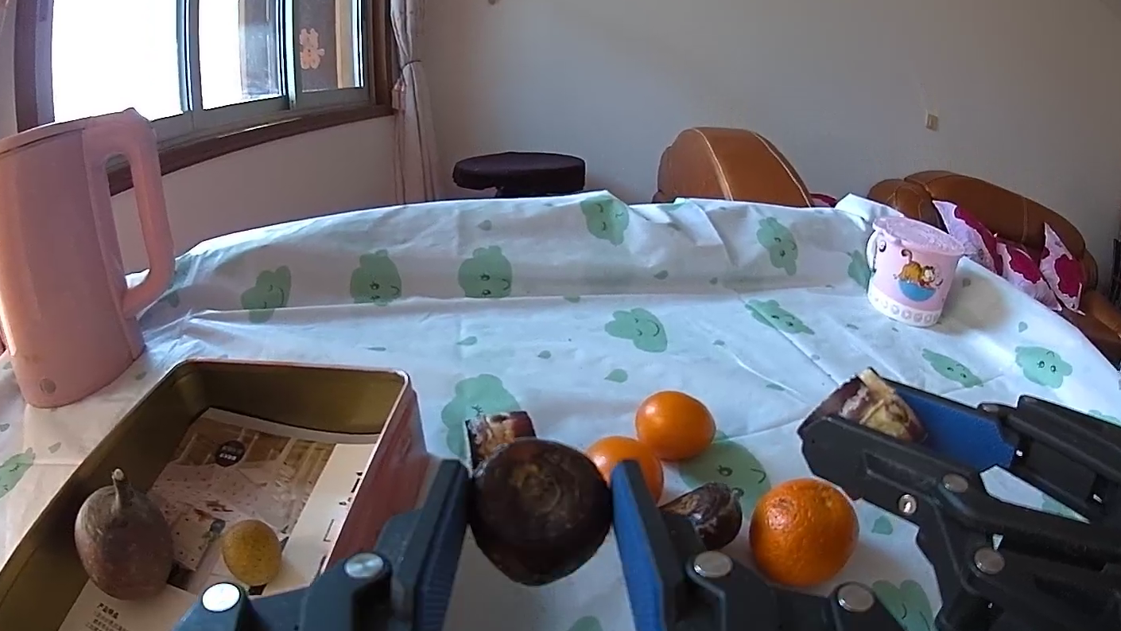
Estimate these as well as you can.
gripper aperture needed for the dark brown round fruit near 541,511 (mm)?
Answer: Around 34 millimeters across.
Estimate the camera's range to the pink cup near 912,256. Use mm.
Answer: About 338 millimeters from the camera.
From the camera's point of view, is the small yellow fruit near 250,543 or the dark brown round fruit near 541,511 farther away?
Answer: Probably the small yellow fruit.
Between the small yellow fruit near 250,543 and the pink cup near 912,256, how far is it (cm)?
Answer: About 51.1 centimeters apart.
